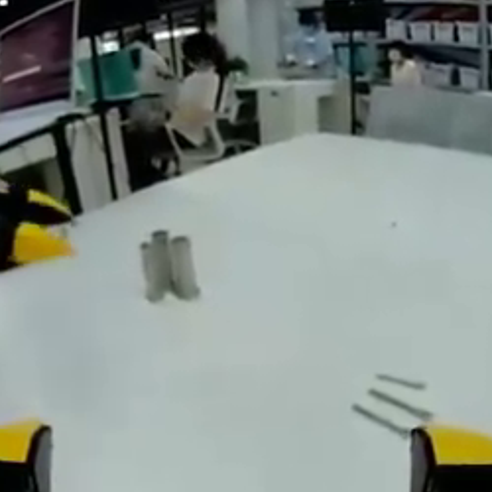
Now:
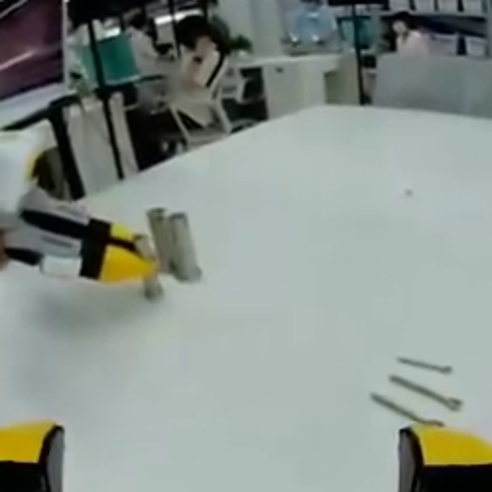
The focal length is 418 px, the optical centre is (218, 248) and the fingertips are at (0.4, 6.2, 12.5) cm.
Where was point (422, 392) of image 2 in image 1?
[398, 405]
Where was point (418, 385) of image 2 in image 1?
[394, 399]
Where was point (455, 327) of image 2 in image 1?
[431, 349]
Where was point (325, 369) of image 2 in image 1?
[312, 383]
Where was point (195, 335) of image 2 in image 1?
[190, 348]
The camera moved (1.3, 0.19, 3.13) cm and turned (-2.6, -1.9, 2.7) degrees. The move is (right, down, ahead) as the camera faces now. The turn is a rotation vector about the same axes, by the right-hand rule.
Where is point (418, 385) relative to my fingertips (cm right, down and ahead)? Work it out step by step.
Match in image 1: (394, 399)
Lens distortion: too large to triangulate
Depth by eye ≈ 23.9 cm
Right of the camera ≈ 13.0 cm
Down from the camera ≈ 8.9 cm
From the fingertips = (right, down, depth) - fingertips = (13.0, 8.9, 23.9) - (0.4, 6.2, 12.5) = (12.6, 2.7, 11.4) cm
Between the fingers? no
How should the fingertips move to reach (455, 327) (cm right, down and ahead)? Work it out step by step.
Match in image 1: (431, 349)
Lens distortion: too large to triangulate
Depth by eye ≈ 27.7 cm
Right of the camera ≈ 18.0 cm
Down from the camera ≈ 6.0 cm
From the fingertips = (right, down, depth) - fingertips = (18.0, 6.0, 27.7) - (0.4, 6.2, 12.5) = (17.6, -0.2, 15.2) cm
Between the fingers? no
